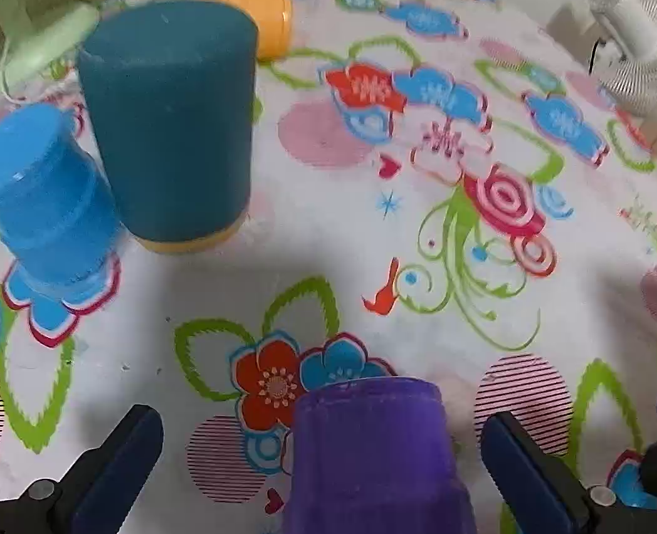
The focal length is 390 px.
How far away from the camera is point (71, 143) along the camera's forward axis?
0.436 ft

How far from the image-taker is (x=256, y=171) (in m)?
0.209

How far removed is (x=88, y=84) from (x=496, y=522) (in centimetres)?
23.0

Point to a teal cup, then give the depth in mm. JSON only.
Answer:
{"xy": [170, 125], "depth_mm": 111}

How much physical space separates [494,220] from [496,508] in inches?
5.89

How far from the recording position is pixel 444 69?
272mm

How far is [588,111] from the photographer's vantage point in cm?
27.4

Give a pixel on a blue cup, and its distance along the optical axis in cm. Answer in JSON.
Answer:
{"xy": [45, 192], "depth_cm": 12.3}

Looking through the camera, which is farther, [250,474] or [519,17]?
[519,17]

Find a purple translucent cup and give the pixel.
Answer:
(378,499)

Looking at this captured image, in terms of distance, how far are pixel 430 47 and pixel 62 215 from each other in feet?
0.999

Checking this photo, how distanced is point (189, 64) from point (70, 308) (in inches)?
5.54

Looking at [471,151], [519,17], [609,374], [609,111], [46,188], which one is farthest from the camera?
[519,17]

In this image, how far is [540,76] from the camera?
28.9 cm

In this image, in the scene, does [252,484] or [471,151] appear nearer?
[252,484]

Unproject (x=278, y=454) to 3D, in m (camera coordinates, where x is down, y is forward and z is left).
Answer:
(0.076, 0.143, 0.020)

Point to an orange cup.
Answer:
(258, 14)

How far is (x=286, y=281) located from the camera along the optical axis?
17.9 cm

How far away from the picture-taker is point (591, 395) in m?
0.158

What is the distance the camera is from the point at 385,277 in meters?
0.182

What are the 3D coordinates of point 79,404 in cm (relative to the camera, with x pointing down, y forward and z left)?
(6.2, 14.5, 11.6)
